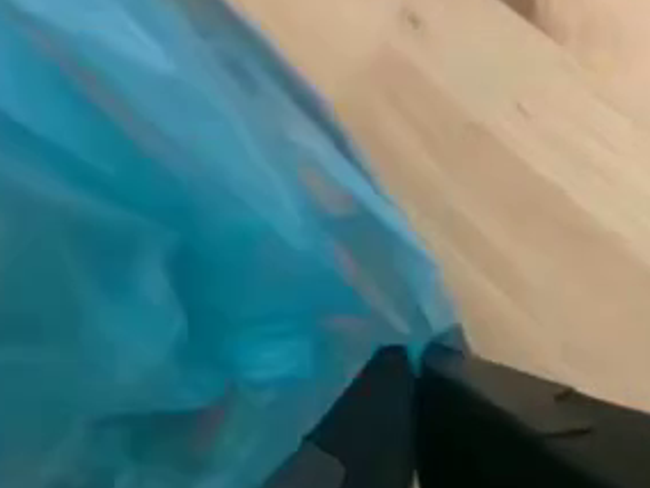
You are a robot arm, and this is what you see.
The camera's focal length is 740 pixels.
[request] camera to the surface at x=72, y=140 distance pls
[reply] Around 12.8 cm.
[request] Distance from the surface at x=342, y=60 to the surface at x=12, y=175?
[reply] Around 21.4 cm.
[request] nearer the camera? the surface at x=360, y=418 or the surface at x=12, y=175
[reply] The surface at x=360, y=418.
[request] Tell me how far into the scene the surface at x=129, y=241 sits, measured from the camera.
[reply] Around 12.9 cm.
